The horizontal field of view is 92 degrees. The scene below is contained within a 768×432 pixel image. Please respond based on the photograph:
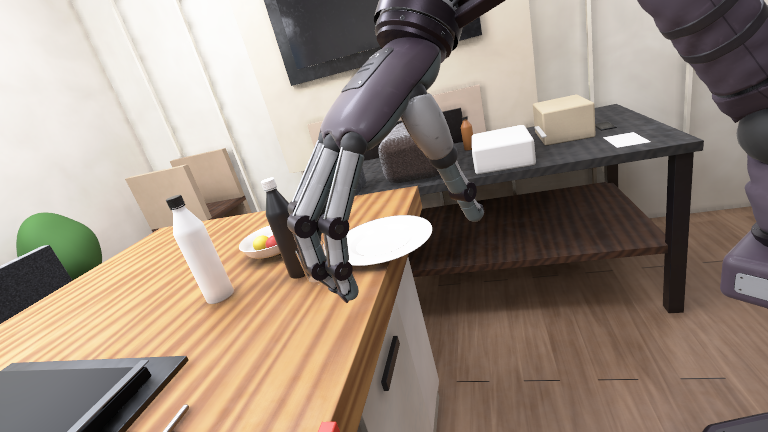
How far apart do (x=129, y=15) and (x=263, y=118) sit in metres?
1.14

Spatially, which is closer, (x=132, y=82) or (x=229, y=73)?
(x=229, y=73)

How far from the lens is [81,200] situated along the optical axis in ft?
8.38

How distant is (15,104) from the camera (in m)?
2.27

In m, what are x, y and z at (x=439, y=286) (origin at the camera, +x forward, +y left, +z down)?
(2.345, -0.347, 0.441)

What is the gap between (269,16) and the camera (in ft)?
7.22

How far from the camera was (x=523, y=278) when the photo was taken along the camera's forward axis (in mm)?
2212

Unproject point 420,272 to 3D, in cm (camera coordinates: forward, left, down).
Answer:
(192.6, -18.7, 29.0)

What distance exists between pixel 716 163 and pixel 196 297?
2.86 metres

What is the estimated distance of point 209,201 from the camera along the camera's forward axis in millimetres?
3040

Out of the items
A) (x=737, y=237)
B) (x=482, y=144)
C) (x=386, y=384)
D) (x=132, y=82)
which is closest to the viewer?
(x=386, y=384)

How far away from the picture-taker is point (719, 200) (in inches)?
92.28

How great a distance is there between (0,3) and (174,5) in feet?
3.12

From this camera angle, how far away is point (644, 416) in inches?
51.84

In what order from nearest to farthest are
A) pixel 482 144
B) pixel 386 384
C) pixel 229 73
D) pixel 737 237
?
1. pixel 386 384
2. pixel 482 144
3. pixel 737 237
4. pixel 229 73

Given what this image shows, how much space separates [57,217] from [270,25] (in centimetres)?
163.3

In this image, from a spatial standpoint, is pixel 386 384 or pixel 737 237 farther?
pixel 737 237

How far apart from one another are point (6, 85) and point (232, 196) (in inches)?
56.18

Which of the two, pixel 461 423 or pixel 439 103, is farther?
pixel 439 103

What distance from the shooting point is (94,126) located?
2.71 metres

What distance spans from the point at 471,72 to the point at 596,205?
1.02 meters

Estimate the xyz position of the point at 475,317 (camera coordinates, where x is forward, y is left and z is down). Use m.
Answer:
(2.001, -0.488, 0.542)

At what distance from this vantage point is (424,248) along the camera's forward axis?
212.3 cm
